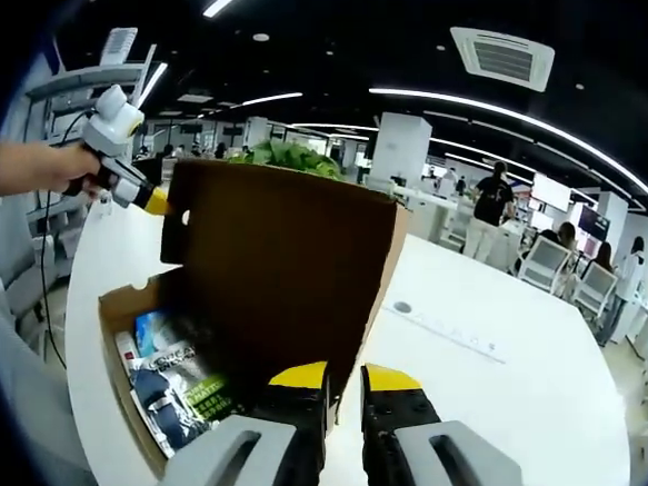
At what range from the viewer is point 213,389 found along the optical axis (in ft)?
0.545

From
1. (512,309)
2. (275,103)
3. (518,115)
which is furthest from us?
(275,103)

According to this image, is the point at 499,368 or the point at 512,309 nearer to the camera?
the point at 499,368

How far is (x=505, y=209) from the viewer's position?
2.088m

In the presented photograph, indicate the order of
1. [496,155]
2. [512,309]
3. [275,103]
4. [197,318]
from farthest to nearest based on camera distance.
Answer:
[275,103], [496,155], [512,309], [197,318]

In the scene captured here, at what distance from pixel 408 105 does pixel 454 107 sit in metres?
1.082

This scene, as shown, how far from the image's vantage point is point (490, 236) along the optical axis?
2.203m

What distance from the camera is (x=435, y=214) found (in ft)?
9.448

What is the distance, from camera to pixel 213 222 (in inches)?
10.17

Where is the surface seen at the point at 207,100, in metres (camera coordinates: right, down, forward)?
(-3.155, -3.770, 4.840)

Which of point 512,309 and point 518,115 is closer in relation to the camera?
point 512,309

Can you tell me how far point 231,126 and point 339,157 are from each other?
10.603ft

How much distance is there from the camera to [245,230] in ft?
0.748

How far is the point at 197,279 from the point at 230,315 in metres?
0.082

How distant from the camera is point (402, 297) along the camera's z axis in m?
0.498

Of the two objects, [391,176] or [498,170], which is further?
[391,176]

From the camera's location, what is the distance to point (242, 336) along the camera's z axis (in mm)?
240

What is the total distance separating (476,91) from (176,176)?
405.4cm

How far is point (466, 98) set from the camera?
282.1 centimetres

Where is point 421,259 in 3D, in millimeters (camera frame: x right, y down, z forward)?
(329, 55, 745)

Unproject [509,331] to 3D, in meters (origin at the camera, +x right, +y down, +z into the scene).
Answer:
(0.427, 0.204, 0.391)

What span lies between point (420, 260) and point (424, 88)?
3.850m

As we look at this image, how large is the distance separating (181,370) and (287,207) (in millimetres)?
189
